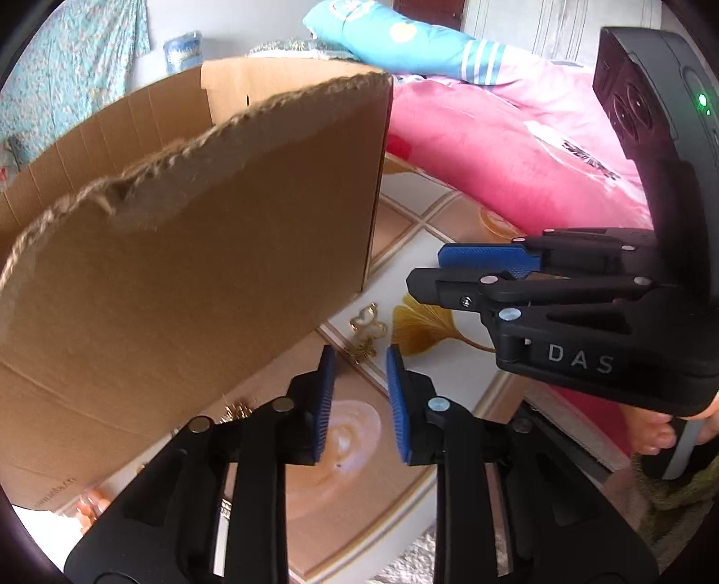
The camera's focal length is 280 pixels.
Are the camera and the surface at <462, 368> separated by more than 0.19 meters?
(a) No
(b) Yes
a

depth check: the surface at <527, 231> vs the surface at <411, 87>, which is farther
(a) the surface at <527, 231>
(b) the surface at <411, 87>
b

Tell me the distance between the camera and the surface at <459, 204>.
(a) 0.191 meters
(b) 0.092 meters
a

The surface at <377, 73>: more than 0.1 meters from the lens or not?
(a) Yes
(b) No
b

Along the viewing direction, how far away is the surface at <306, 67>?
(a) 0.082 meters
(b) 0.169 meters
(c) 0.347 meters
(d) 0.040 meters
a

For this image, determine the depth of the surface at <350, 119>.
(a) 0.019 meters
(b) 0.036 meters
(c) 0.068 meters
c

